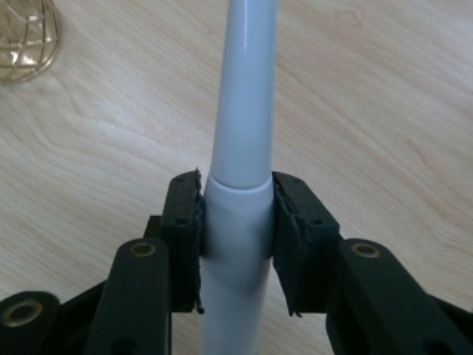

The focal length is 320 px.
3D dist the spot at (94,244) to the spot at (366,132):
7.5 inches.
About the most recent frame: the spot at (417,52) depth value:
9.4 inches.
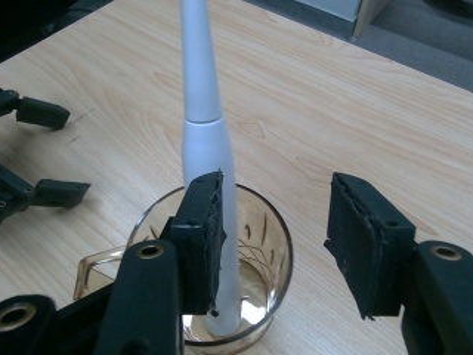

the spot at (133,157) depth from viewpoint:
12.0 inches.
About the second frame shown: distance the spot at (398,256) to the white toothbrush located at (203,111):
3.3 inches.
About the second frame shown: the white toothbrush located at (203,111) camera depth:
4.9 inches.
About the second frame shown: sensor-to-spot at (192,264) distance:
2.9 inches.
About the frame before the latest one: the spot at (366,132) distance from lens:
8.8 inches.
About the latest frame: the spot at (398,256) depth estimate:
2.7 inches.
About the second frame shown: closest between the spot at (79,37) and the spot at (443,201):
The spot at (443,201).
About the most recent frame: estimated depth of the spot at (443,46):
50.3 inches.
